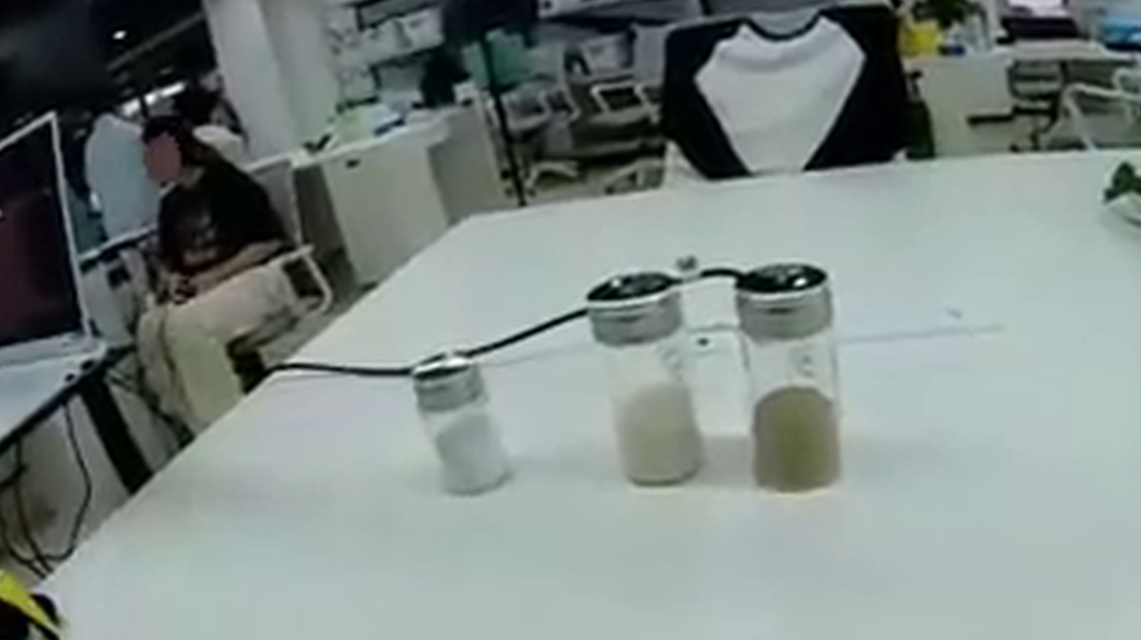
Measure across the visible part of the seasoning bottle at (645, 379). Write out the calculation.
Real span ~ 13.2 cm
Opposite edges: (630, 273), (661, 484)
Apparent span = sqrt((661 - 630)**2 + (484 - 273)**2) = 213 px
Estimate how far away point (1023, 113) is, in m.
3.432
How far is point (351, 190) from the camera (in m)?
3.527
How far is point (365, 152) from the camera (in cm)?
347.7
